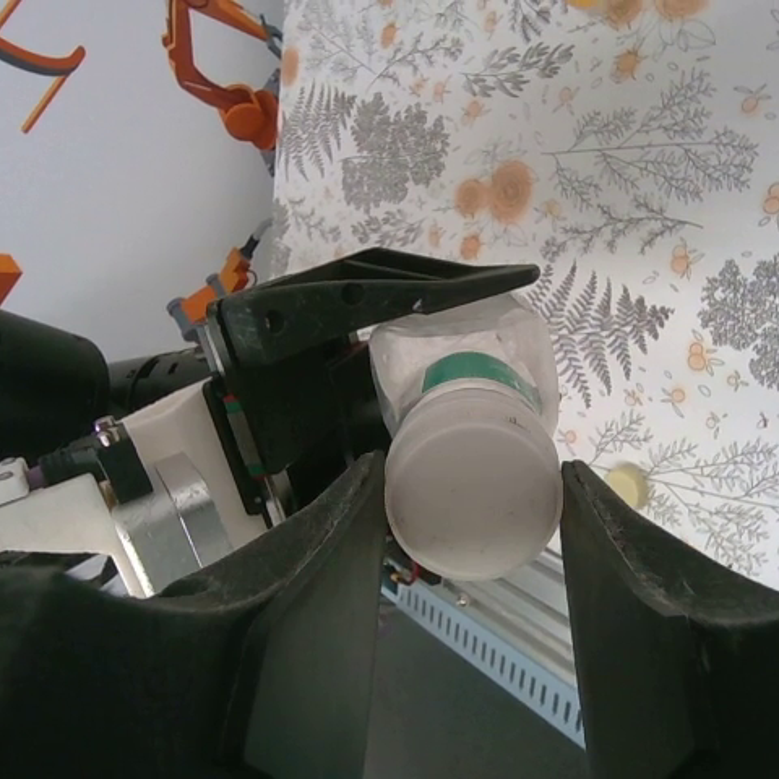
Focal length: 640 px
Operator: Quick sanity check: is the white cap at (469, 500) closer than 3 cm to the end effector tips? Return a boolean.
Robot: True
